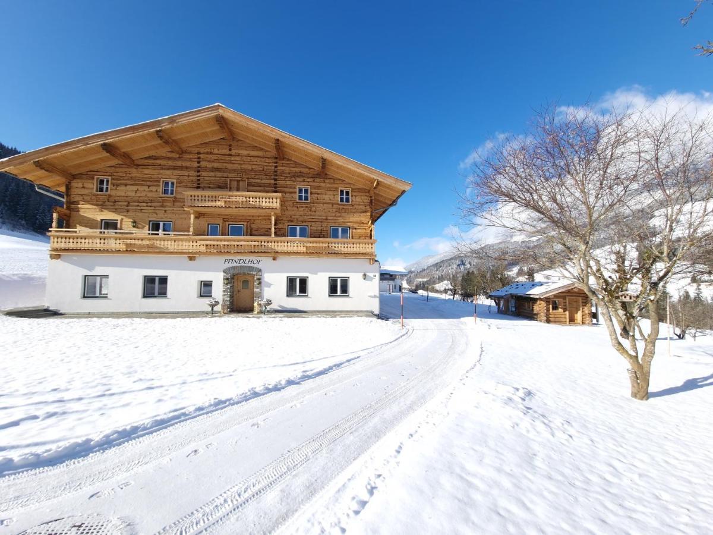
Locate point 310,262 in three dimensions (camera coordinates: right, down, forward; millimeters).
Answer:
(-3037, -333, 18406)

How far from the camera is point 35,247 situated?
37.6 metres

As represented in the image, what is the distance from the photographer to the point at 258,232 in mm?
19266

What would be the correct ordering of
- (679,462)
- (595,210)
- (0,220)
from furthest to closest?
(0,220) → (595,210) → (679,462)

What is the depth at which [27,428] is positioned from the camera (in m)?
4.04

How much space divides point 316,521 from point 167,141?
2226 cm

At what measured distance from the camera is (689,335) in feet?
115

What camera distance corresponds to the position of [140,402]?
501 centimetres

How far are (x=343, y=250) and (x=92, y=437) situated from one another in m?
15.1

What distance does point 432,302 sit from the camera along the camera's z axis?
35.5m

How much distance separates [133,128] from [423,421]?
22.2 metres

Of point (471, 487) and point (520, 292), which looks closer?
point (471, 487)

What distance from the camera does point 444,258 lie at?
8.57 m

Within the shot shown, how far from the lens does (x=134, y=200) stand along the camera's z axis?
60.9ft

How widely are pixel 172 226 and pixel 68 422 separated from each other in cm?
1716

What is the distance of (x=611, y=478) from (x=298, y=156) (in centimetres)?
2044

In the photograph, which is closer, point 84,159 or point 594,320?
point 84,159

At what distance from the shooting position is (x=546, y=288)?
26.8 m

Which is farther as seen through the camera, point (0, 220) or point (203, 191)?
point (0, 220)

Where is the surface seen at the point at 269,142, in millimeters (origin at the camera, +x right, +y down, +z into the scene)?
(-5985, -8558, 19188)

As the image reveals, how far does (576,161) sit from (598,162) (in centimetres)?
44

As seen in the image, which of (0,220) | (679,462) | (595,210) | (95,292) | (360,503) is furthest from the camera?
(0,220)

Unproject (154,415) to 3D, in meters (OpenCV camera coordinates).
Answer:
(-3.27, 2.40, 4.52)
